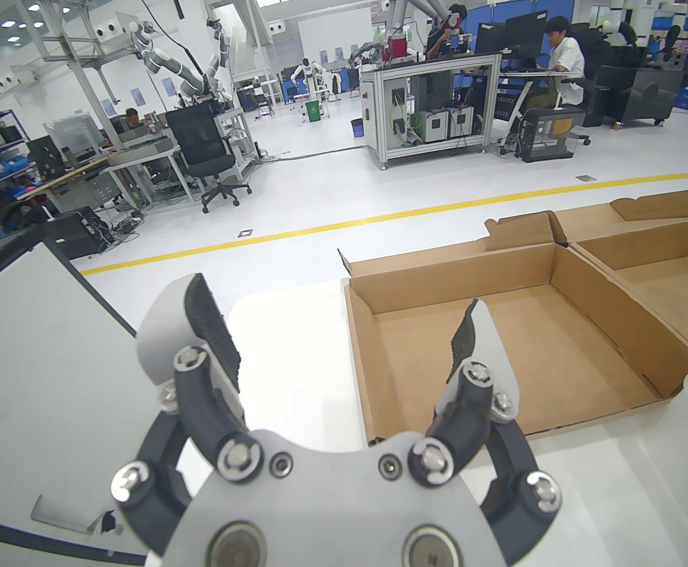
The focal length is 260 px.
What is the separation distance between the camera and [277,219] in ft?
8.30

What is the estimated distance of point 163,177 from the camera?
3.65 meters

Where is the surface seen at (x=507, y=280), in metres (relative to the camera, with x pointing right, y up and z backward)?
(0.262, 0.011, -0.384)

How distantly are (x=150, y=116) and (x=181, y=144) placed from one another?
1.46 metres

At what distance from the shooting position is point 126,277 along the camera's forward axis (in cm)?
223.3

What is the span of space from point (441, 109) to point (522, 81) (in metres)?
1.00

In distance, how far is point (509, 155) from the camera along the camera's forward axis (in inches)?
107.95

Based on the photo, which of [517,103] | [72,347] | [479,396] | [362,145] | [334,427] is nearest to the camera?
[479,396]

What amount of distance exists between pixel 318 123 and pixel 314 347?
6.00m

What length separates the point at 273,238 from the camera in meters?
2.24

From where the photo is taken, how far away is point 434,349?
13.27 inches

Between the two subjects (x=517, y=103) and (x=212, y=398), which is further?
(x=517, y=103)

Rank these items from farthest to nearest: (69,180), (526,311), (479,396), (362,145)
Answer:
1. (362,145)
2. (69,180)
3. (526,311)
4. (479,396)

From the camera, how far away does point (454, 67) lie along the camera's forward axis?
2.44m

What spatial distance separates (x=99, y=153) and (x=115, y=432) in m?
4.48

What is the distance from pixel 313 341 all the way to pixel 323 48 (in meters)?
7.03

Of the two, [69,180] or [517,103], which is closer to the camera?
[517,103]

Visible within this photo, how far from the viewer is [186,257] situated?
229.1cm

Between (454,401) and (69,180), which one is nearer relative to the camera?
(454,401)

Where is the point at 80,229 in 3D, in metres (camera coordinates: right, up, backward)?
(-2.782, 0.631, -2.638)

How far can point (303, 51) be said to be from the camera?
17.369 ft

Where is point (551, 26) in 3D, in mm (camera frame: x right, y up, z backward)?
(2230, 2704, -2285)

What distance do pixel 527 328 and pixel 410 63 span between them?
10.663 ft
